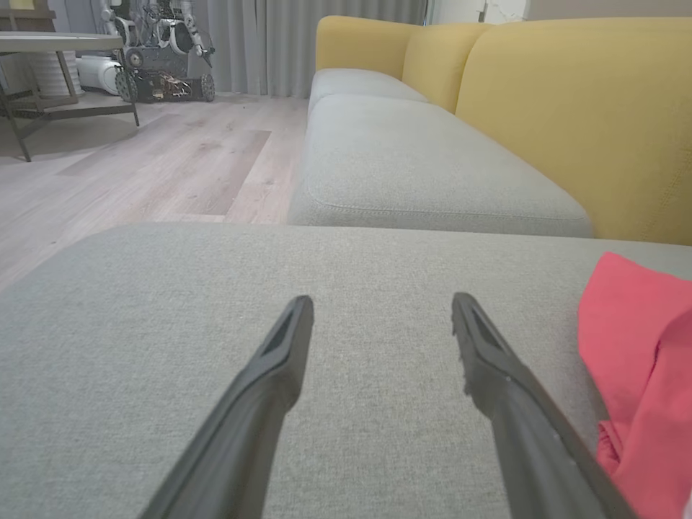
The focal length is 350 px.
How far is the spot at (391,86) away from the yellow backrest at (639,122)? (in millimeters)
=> Around 1521 millimeters
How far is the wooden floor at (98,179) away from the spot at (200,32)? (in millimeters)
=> Around 2113 millimeters
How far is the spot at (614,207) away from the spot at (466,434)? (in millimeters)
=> Around 644 millimeters
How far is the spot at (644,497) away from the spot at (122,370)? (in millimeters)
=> Around 288 millimeters
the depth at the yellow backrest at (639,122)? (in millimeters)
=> Around 570 millimeters
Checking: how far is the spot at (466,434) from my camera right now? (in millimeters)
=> Around 191 millimeters
